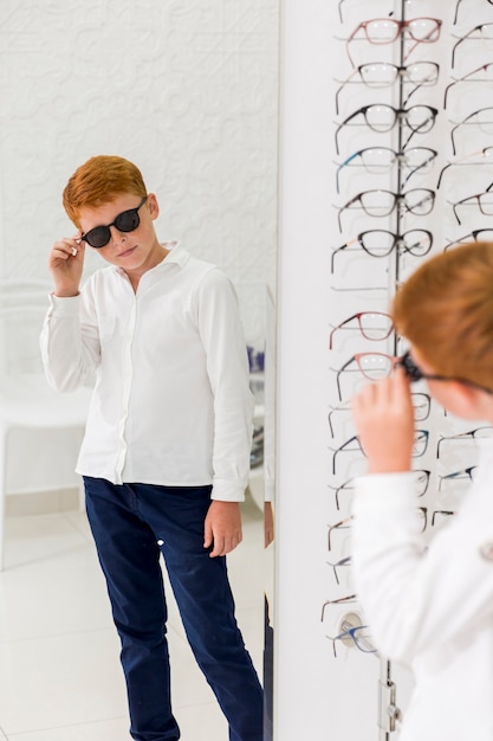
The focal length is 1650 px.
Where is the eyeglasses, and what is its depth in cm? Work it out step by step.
Pixel: (390, 118)
Edge pixels: (339, 123), (436, 115)
Span in pixels = √((436 − 339)² + (123 − 115)²) = 97 px
Actual span ≈ 13.5 cm
Distance from the camera = focal length × actual span ÷ span in pixels = 1650 × 13.5 ÷ 97 = 229.6 cm
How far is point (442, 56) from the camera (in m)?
2.300
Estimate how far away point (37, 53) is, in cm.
236.7
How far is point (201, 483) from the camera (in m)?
2.427
